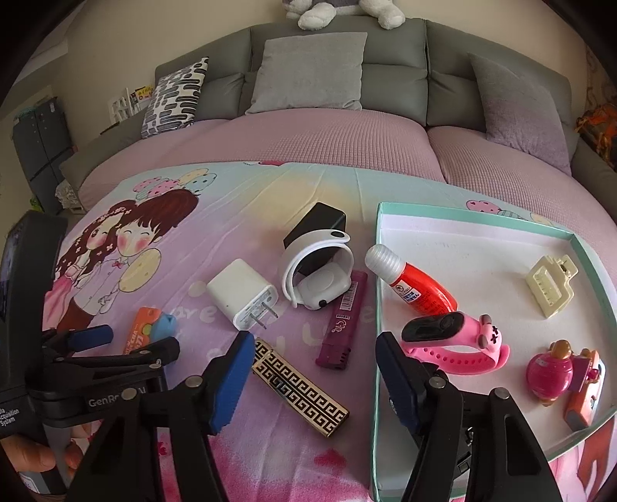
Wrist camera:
Query: Is the camera more than 600 millimetres away from point (257, 219)? Yes or no?
Result: No.
Query: How far away does point (187, 350) sit from the point where this was shot? Answer in mm. A rough figure will do.
Result: 162
Query: Measure how much further back point (391, 186) is relative to point (232, 317). Answer in mm. A rough figure will do.
Result: 127
Query: What's the distance from my viewpoint to point (332, 375)? Answer in mm. A rough figure will do.
Result: 145
